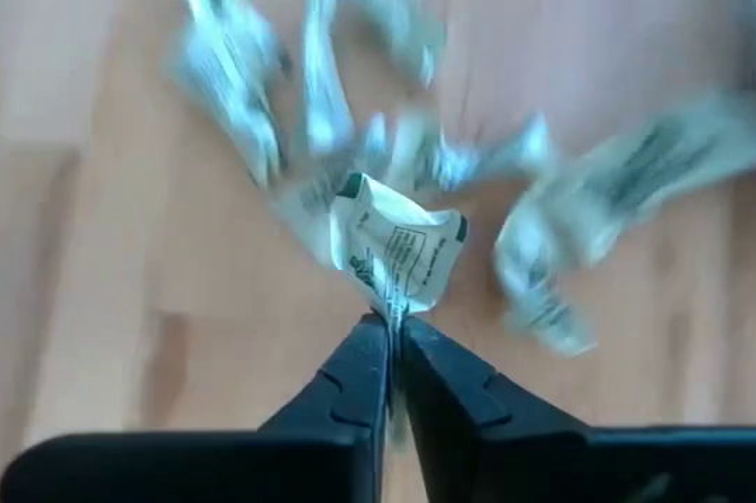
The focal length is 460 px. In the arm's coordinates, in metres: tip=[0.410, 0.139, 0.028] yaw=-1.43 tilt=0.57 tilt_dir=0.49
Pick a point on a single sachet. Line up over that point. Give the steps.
Single sachet: pixel (398, 252)
Spot straight below the gripper: (409, 332)
Error right in the picture ~ 0.001 m
Error up in the picture ~ 0.019 m
Picture right, in the arm's axes = (cos(yaw), sin(yaw)) = (cos(-1.43), sin(-1.43)) = (0.140, -0.990)
Picture up, in the arm's axes = (-sin(yaw), cos(yaw)) = (0.990, 0.140)
Move = error right * picture right + error up * picture up = 0.001 * (0.140, -0.990) + 0.019 * (0.990, 0.140) = (0.019, 0.002) m
Goal = tip + move = (0.410, 0.139) + (0.019, 0.002) = (0.429, 0.141) m
Distance to move = sqrt(0.019**2 + 0.002**2) = 0.019 m
Lined up before moving (within 0.02 m)? 0.019 < 0.02, so yes
